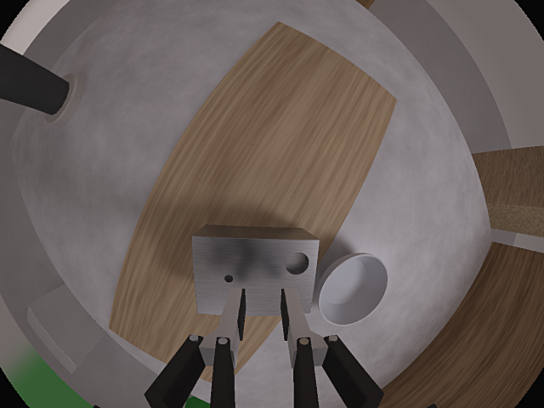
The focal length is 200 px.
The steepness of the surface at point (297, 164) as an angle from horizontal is 0°.
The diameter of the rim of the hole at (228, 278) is 0.007 m.
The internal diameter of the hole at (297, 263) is 0.021 m.
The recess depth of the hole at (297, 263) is 0.010 m.
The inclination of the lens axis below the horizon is 82°.
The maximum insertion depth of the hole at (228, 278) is 0.007 m.
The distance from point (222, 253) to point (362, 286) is 0.190 m.
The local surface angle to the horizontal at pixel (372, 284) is 61°.
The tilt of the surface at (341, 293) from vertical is 90°.
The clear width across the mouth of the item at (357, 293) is 0.089 m.
